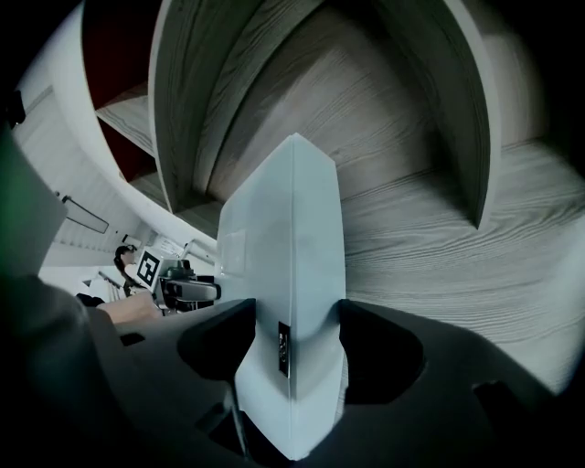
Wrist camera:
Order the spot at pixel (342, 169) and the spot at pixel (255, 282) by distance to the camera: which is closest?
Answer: The spot at pixel (255, 282).
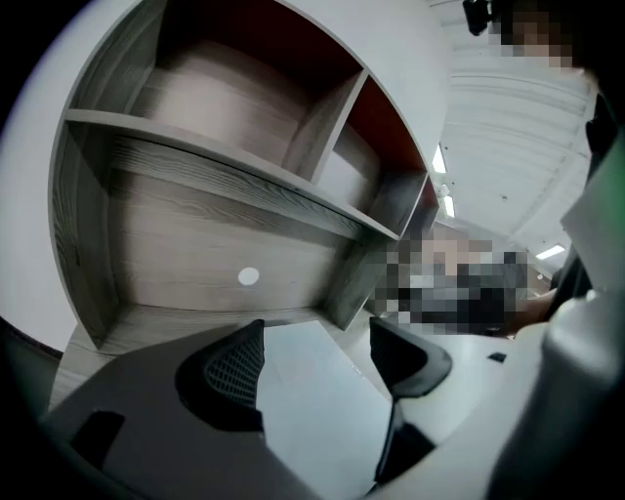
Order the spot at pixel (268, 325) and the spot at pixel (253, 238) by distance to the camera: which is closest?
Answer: The spot at pixel (253, 238).
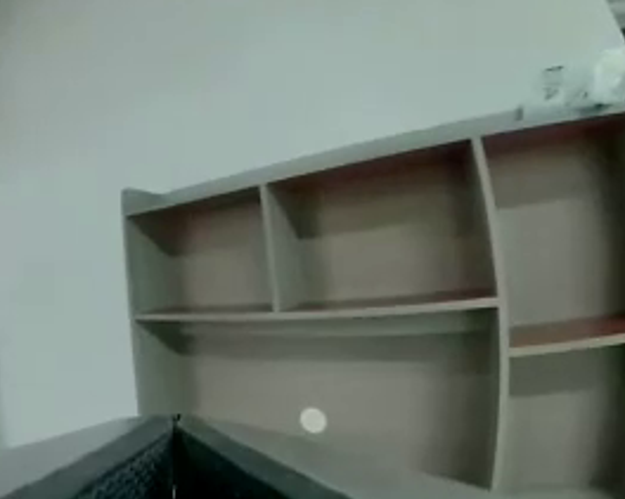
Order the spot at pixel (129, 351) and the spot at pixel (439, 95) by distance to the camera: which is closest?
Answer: The spot at pixel (439, 95).
